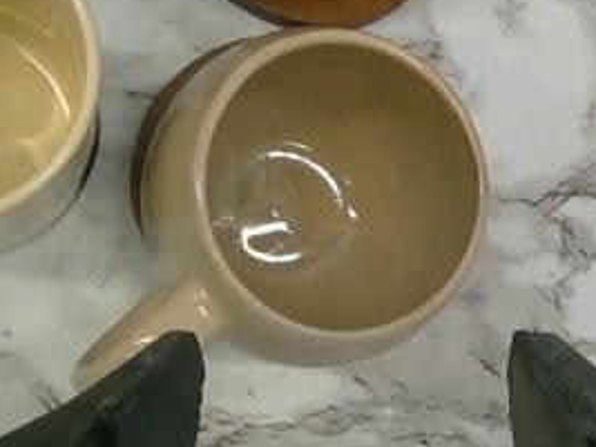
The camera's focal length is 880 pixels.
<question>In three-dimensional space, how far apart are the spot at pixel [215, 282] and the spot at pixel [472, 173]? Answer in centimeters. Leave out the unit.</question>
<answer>7.7</answer>
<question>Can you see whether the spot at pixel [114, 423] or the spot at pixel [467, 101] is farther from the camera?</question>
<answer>spot at pixel [467, 101]</answer>
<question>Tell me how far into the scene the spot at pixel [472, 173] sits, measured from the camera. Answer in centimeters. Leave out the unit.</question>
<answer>24.5</answer>
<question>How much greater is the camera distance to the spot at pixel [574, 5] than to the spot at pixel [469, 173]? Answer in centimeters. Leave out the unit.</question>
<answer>12.7</answer>
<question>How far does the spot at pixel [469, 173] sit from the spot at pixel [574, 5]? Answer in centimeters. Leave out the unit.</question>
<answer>16.7</answer>
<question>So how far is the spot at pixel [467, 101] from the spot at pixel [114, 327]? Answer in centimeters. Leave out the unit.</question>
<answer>18.1</answer>
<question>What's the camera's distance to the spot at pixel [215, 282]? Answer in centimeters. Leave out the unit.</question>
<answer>23.2</answer>
